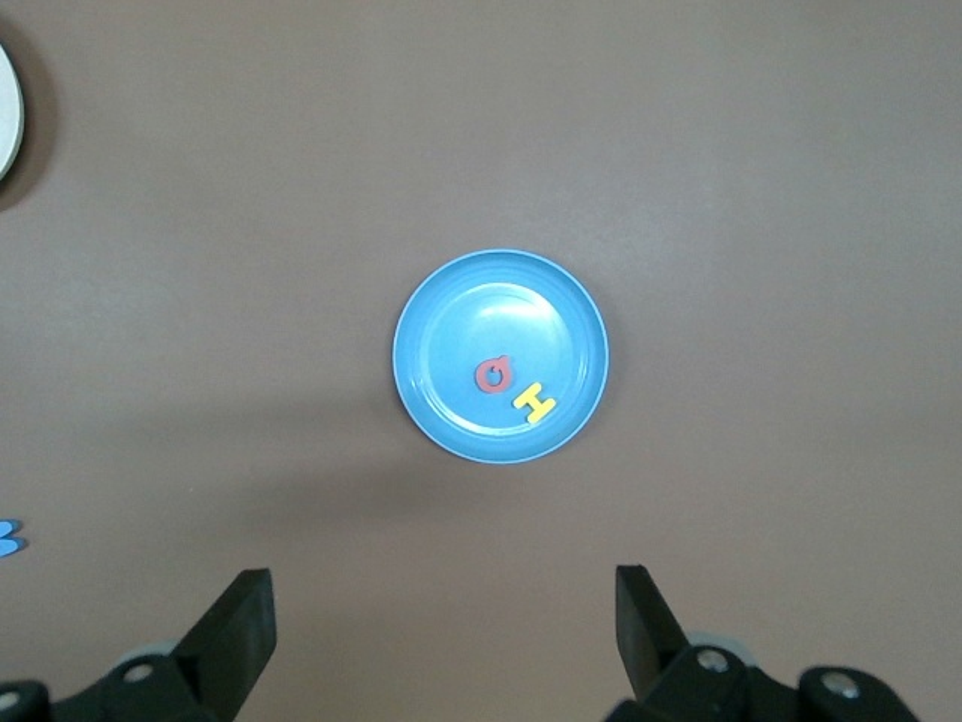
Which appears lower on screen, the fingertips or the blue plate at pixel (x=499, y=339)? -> the fingertips
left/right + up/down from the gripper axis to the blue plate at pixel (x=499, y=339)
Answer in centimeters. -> right 2.9, then up 3.7
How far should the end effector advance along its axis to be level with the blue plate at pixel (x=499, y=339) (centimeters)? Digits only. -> 39.1
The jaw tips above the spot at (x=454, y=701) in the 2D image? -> yes
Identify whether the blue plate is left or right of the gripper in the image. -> right
